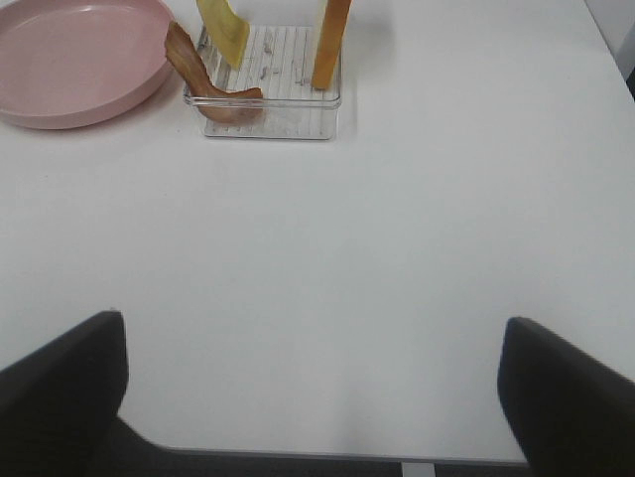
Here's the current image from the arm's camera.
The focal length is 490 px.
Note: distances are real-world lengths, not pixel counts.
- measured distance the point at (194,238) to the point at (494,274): 23 cm
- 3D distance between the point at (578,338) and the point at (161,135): 37 cm
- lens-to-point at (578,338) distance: 34 cm
